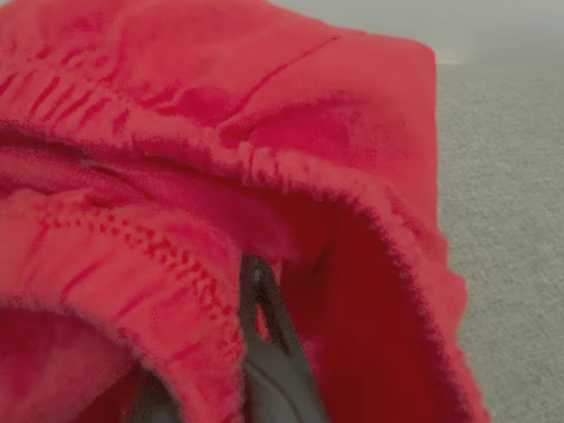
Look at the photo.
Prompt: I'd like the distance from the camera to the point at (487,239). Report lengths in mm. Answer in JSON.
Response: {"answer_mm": 192}

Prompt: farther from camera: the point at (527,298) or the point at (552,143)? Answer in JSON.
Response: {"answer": "point at (552,143)"}

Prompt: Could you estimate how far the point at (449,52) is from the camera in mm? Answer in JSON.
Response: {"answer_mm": 574}

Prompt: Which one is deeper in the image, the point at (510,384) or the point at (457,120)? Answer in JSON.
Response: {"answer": "point at (457,120)"}

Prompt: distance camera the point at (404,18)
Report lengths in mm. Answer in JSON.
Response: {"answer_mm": 523}

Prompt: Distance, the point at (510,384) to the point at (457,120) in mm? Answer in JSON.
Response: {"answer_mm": 127}

